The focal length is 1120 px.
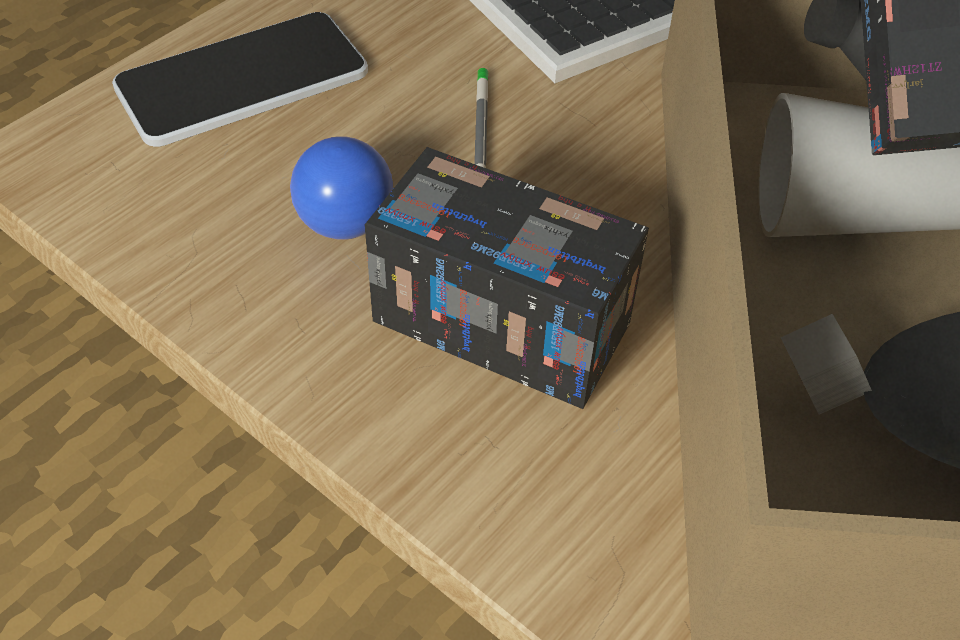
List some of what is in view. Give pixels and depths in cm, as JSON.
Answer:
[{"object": "box", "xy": [504, 274], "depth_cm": 51.9}, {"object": "block", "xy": [826, 364], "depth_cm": 51.6}]

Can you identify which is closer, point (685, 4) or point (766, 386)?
point (766, 386)

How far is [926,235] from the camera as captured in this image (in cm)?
64.2

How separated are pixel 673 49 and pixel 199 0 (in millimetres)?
1753

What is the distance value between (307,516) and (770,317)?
101.4 centimetres

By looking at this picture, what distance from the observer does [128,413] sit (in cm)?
159.8

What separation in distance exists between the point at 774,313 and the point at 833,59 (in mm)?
203

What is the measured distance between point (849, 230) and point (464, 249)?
22.4 centimetres

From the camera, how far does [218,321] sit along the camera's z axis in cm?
59.5

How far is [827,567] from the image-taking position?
409 mm

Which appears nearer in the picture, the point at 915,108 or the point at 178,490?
the point at 915,108

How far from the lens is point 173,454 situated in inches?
61.29

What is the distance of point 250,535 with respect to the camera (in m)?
1.480

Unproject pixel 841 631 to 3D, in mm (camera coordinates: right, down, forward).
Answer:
(145, 125, 449)

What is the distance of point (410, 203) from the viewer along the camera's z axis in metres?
0.547

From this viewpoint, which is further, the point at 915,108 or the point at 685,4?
the point at 685,4

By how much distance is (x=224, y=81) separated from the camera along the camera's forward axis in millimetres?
708

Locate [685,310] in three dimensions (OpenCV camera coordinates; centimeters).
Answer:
(10.4, -0.5, 56.6)
